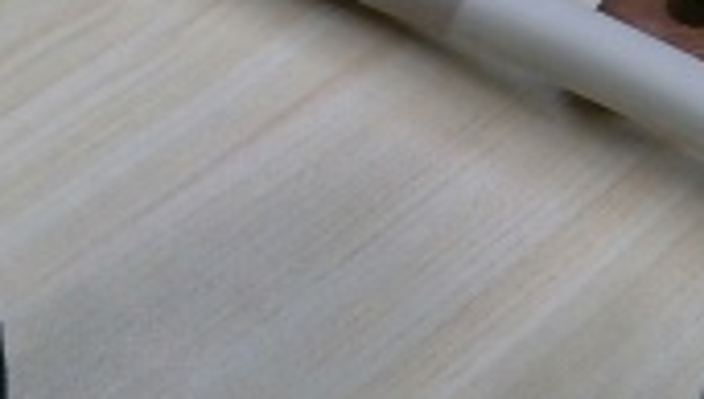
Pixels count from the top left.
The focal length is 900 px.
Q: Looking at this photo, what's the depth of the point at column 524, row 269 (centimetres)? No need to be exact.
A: 15
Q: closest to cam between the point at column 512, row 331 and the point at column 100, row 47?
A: point at column 512, row 331
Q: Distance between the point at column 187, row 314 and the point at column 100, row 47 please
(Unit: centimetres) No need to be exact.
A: 6
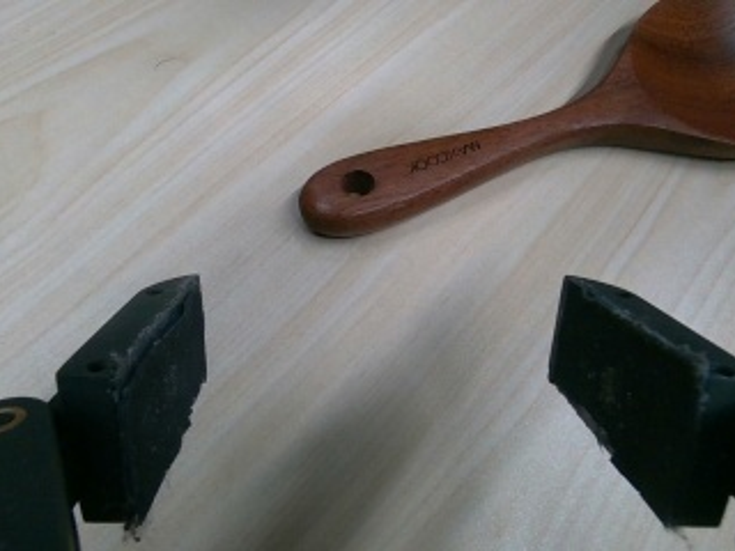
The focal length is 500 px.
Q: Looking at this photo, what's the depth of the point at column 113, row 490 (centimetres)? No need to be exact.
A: 7
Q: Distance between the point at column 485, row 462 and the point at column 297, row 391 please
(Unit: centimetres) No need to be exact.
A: 5
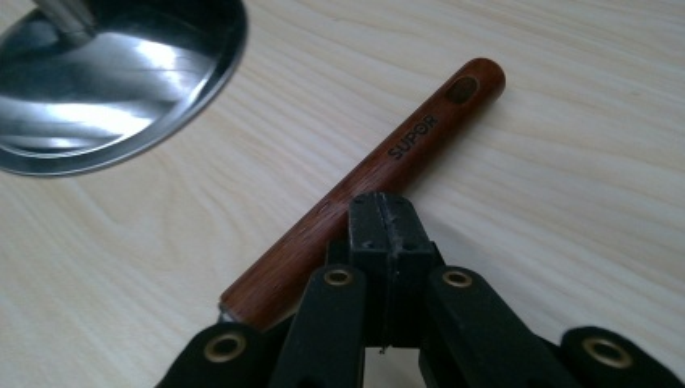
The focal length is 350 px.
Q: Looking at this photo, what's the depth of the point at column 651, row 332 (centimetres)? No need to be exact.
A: 10
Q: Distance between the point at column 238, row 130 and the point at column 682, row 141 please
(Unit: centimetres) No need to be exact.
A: 17
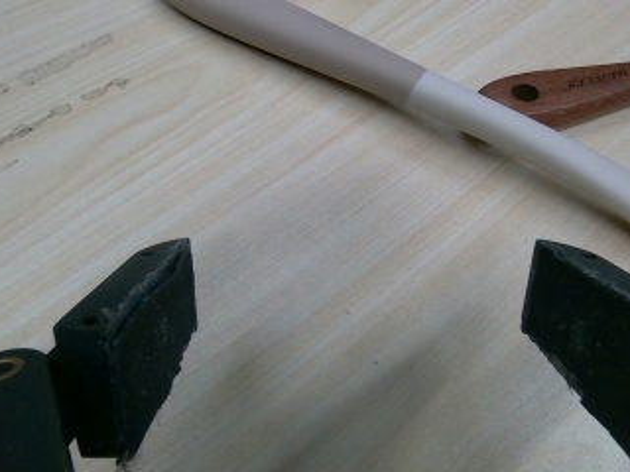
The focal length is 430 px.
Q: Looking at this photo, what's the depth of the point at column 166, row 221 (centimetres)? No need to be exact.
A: 14
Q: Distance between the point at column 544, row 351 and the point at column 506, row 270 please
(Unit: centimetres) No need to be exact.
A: 5
